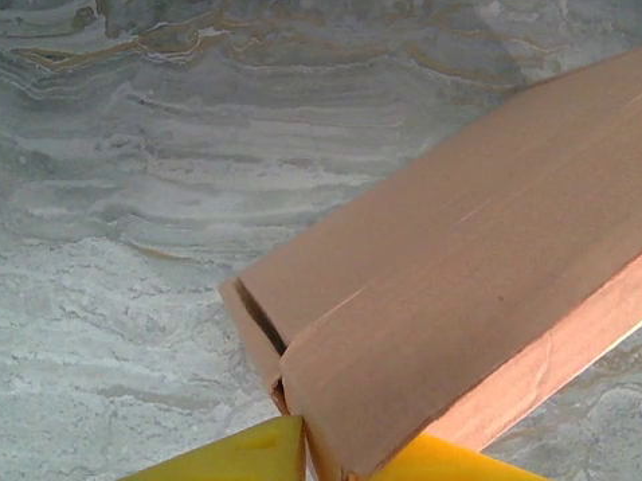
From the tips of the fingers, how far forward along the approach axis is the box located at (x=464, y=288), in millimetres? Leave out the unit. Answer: 14
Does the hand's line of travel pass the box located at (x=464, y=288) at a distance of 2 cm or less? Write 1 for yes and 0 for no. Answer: 0
